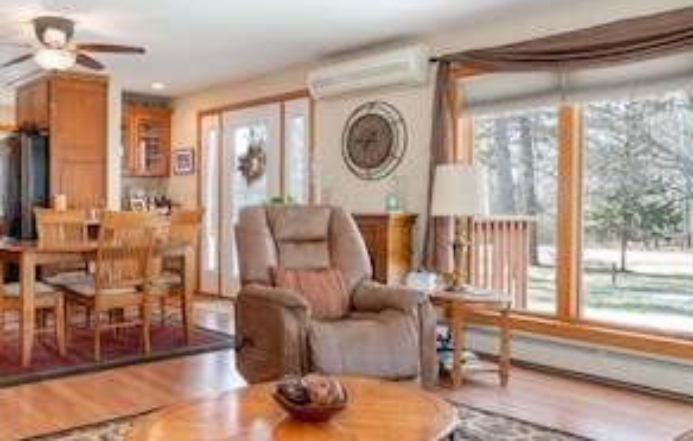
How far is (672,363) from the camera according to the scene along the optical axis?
13.0 ft

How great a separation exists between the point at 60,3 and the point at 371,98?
99.2 inches

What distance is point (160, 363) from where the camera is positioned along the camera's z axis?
392 centimetres

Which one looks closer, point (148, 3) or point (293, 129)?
point (148, 3)

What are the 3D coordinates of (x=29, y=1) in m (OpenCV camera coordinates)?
(-1.94, -1.35, 3.69)

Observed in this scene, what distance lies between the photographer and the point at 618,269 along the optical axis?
14.3 ft

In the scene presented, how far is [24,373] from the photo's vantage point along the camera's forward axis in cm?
341

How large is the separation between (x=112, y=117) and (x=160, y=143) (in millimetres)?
1459

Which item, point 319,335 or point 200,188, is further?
point 200,188

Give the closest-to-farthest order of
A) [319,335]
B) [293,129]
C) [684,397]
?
[319,335] → [684,397] → [293,129]

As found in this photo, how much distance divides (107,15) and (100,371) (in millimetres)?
2312

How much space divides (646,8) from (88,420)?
3.76 meters

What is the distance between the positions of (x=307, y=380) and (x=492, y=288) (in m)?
3.02

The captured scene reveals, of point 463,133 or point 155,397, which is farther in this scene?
point 463,133

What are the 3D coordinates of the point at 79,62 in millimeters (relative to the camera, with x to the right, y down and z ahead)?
(-1826, -1080, 4162)

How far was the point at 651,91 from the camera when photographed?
4135 millimetres

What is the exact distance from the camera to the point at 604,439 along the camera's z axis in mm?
3086

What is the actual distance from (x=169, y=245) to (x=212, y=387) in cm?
129

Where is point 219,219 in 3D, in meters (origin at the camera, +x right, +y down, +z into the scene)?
(-1.39, -0.01, 6.76)

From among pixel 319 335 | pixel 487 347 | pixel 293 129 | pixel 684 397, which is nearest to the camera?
pixel 319 335

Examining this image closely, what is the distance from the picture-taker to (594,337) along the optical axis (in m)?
4.23

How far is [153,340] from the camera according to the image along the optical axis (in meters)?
4.51

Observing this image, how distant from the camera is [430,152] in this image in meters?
4.86
